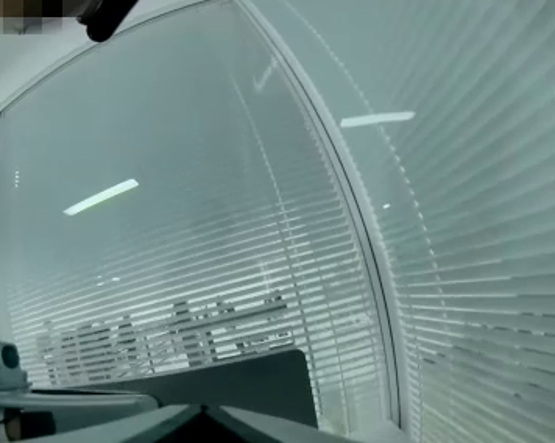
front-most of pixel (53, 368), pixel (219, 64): pixel (53, 368)
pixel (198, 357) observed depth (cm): 44.8
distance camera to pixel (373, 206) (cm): 56.7
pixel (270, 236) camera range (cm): 55.1
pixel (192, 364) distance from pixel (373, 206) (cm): 54.4
